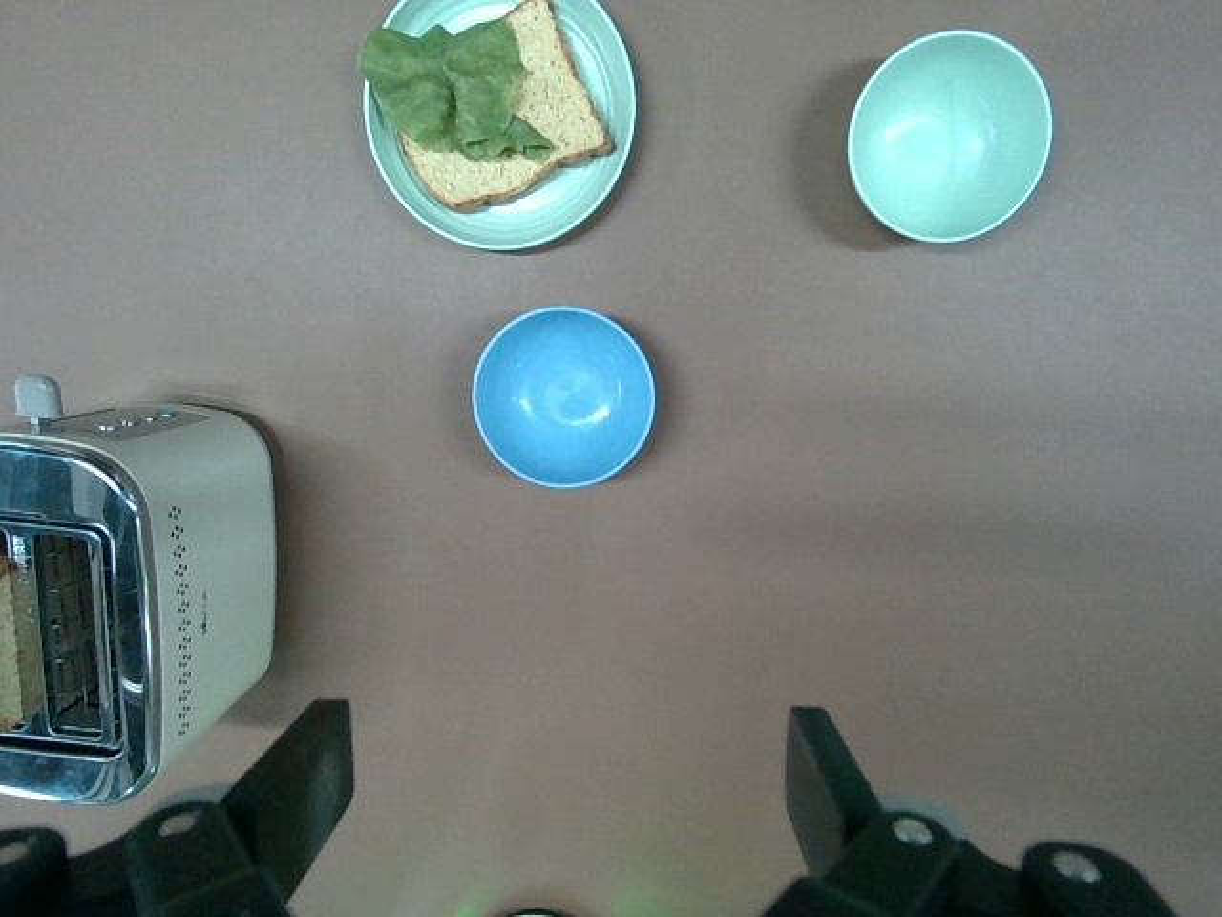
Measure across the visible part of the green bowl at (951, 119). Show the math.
True span ≈ 13.4 cm
Edge pixels: (848, 136), (1051, 136)
Span in pixels = 1051 − 848 = 203 px
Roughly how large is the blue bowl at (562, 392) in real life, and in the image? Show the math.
True span ≈ 13.8 cm
Edge pixels: (472, 396), (653, 396)
Span in pixels = 653 − 472 = 181 px
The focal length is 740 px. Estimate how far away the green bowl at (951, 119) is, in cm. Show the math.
Distance from the camera = focal length × true span / span in pixels = 740 × 13.4 / 203 = 48.8 cm
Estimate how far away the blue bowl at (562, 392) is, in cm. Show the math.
Distance from the camera = focal length × true span / span in pixels = 740 × 13.8 / 181 = 56.4 cm
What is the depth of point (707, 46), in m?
0.542
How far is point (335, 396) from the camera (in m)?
0.611
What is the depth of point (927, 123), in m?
0.534
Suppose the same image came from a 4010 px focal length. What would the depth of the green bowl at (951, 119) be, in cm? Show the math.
Distance from the camera = focal length × true span / span in pixels = 4010 × 13.4 / 203 = 264.7 cm
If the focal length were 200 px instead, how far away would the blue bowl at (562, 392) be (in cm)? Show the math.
Distance from the camera = focal length × true span / span in pixels = 200 × 13.8 / 181 = 15.2 cm
